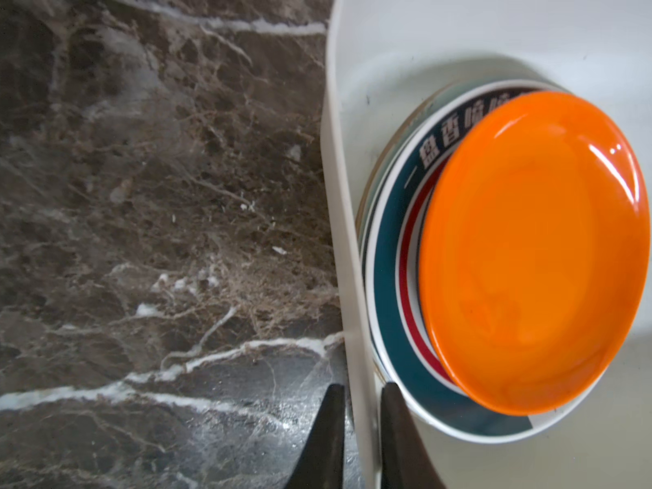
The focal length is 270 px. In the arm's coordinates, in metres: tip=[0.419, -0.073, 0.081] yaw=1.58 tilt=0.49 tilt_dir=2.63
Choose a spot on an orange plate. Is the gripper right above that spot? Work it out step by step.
Orange plate: pixel (533, 254)
Going straight down, the gripper lands at: (359, 403)
Error right in the picture ≈ 0.106 m
Error up in the picture ≈ 0.043 m
Picture right, in the arm's axes = (cos(yaw), sin(yaw)) = (cos(1.58), sin(1.58)) = (-0.009, 1.000)
Picture up, in the arm's axes = (-sin(yaw), cos(yaw)) = (-1.000, -0.009)
Move = error right · picture right + error up · picture up = 0.106 · (-0.009, 1.000) + 0.043 · (-1.000, -0.009) = (-0.044, 0.106) m
Target = tip + move = (0.419, -0.073) + (-0.044, 0.106) = (0.375, 0.033) m
Length of the move = √((-0.044)² + 0.106²) = 0.115 m
Lined up (within 0.02 m)? 0.115 ≥ 0.02, so no
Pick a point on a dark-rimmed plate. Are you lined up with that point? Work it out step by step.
Dark-rimmed plate: pixel (389, 271)
Going straight down, the gripper lands at: (359, 403)
Error right in the picture ≈ 0.022 m
Error up in the picture ≈ 0.037 m
Picture right, in the arm's axes = (cos(yaw), sin(yaw)) = (cos(1.58), sin(1.58)) = (-0.009, 1.000)
Picture up, in the arm's axes = (-sin(yaw), cos(yaw)) = (-1.000, -0.009)
Move = error right · picture right + error up · picture up = 0.022 · (-0.009, 1.000) + 0.037 · (-1.000, -0.009) = (-0.037, 0.022) m
Target = tip + move = (0.419, -0.073) + (-0.037, 0.022) = (0.382, -0.051) m
Length of the move = √((-0.037)² + 0.022²) = 0.043 m
Lined up (within 0.02 m)? 0.043 ≥ 0.02, so no
